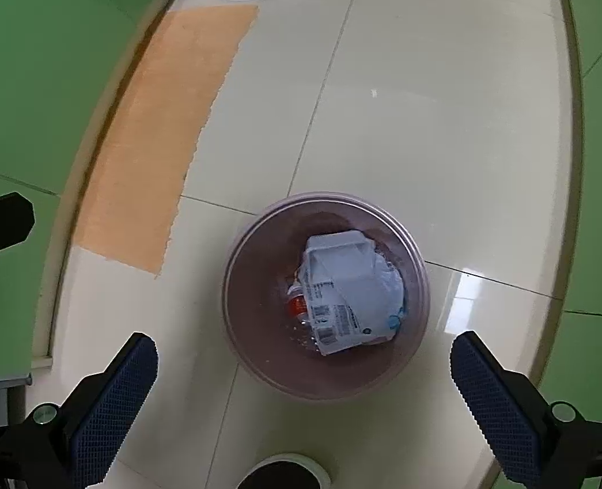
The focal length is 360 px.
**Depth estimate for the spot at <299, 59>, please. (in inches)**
23.9 inches.

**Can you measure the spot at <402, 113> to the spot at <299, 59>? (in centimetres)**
22.5 centimetres.

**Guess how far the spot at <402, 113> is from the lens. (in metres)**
0.551 metres.

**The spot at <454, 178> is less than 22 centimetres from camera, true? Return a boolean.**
False

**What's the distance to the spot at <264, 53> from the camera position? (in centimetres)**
62.7 centimetres.

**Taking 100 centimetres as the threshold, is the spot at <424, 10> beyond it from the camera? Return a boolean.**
False

